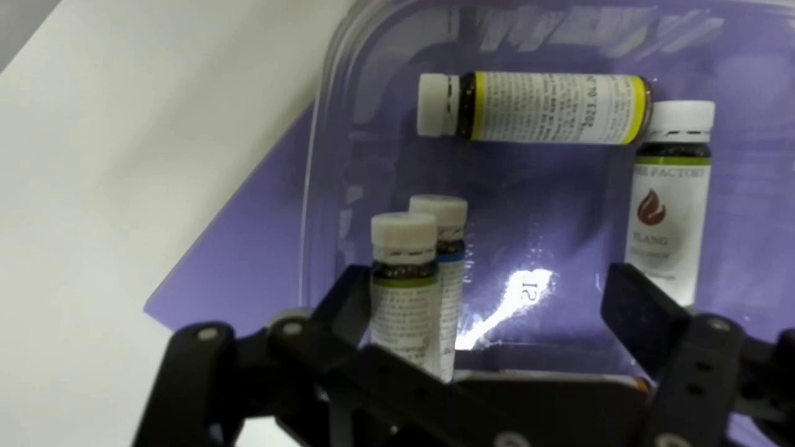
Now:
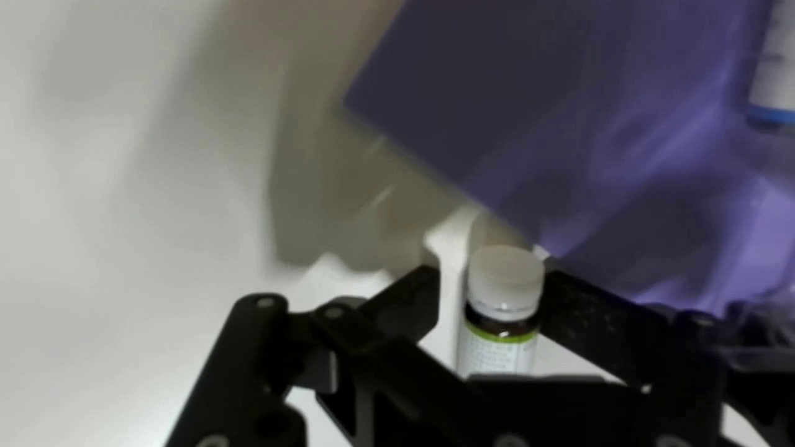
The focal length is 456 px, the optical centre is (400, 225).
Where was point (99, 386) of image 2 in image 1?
out of view
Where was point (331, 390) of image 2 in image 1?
on the gripper
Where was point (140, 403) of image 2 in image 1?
out of view
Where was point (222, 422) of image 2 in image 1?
on the gripper
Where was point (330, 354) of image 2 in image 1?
on the gripper
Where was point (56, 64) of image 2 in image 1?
out of view
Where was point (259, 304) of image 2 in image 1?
on the gripper
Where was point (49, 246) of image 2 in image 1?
out of view
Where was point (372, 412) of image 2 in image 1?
on the gripper
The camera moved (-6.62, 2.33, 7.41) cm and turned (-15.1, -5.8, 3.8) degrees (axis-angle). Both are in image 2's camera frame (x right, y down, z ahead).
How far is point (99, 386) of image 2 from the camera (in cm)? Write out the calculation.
In image 1: out of view, so can't triangulate
Depth ≈ 17.6 cm
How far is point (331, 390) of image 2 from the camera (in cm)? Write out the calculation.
In image 1: it moves with the camera, so can't triangulate
Depth ≈ 10.6 cm
